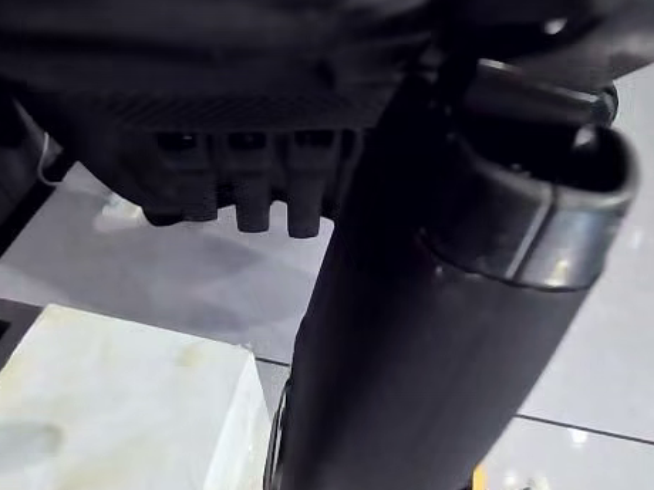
Estimate the camera's range to pixel column 465, row 445. Tell me briefly.
It's roughly 0.060 meters from the lens.
How far is pixel column 236, row 68 away from pixel column 250, row 225? Tell me briefly.
~0.131 meters
Pixel column 329, row 432 — depth? Tell me briefly.
About 0.062 meters from the camera.
How far into the scene is pixel column 256, row 154, counting from the camera? Tell me briefly.
Looks like 0.128 meters.
How far off is pixel column 296, row 368 from whoever took this picture? Tell me briefly.
Around 0.067 meters.
